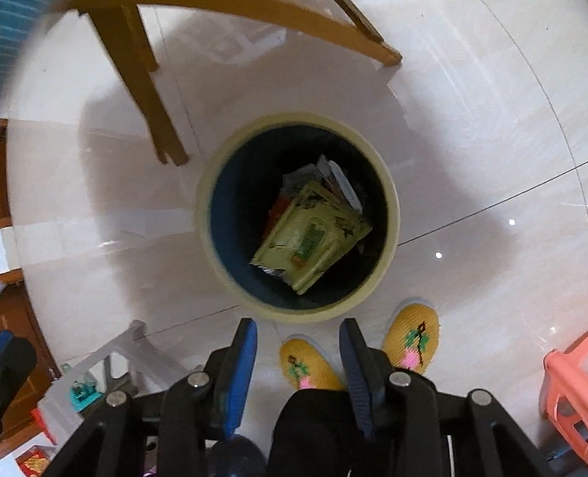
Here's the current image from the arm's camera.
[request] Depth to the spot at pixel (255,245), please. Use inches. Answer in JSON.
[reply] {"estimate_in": 17.4}
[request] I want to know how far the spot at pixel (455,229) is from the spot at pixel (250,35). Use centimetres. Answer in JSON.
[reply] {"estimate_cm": 61.6}
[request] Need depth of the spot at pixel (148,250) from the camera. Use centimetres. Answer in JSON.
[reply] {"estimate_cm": 68.5}
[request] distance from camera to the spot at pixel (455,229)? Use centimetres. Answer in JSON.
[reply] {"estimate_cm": 46.3}
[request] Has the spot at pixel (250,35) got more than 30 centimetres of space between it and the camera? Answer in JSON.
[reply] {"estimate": true}
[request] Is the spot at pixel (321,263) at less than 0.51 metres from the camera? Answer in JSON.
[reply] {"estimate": true}
